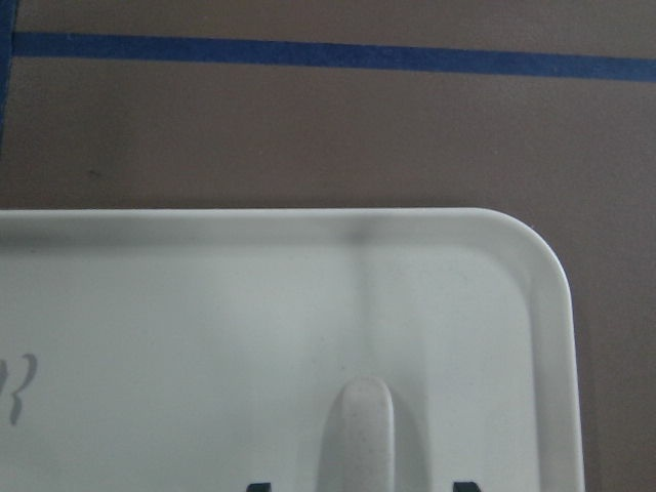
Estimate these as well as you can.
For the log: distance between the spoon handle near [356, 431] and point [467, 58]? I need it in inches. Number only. 5.8
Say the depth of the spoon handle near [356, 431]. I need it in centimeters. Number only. 16.1
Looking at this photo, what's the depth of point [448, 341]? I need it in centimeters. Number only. 17.1
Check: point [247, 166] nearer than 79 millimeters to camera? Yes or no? No.
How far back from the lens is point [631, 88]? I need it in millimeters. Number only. 190
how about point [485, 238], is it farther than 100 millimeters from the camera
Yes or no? Yes.
